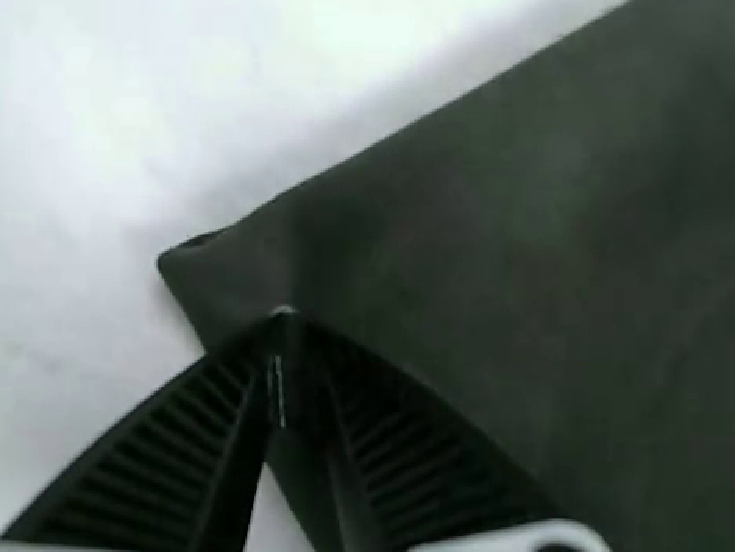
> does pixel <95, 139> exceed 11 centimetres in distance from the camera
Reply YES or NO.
YES
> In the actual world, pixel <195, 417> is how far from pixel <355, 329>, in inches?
It's about 1.6 inches.
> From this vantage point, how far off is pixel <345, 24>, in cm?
Pixel <345, 24> sits about 13.2 centimetres away.
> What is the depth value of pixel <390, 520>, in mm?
Maybe 86 millimetres.
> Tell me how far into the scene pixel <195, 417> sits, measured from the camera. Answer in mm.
103 millimetres from the camera.
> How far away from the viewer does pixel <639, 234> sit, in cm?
I'd say 13.0 centimetres.
